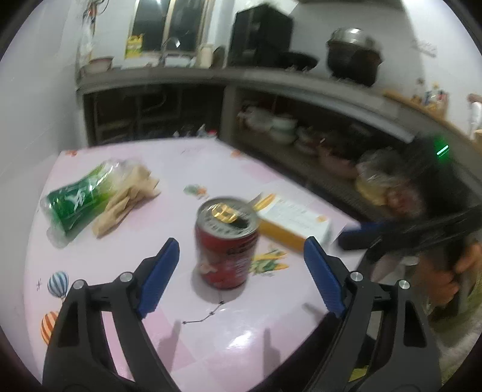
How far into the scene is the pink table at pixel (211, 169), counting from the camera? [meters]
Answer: 0.439 m
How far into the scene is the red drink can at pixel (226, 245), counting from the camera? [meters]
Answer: 0.151 m
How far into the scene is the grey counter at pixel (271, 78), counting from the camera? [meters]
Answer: 0.758 m
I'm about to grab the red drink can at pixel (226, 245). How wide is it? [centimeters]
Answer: 5.6 cm
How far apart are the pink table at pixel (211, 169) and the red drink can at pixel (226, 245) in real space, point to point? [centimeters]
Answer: 31.0 cm
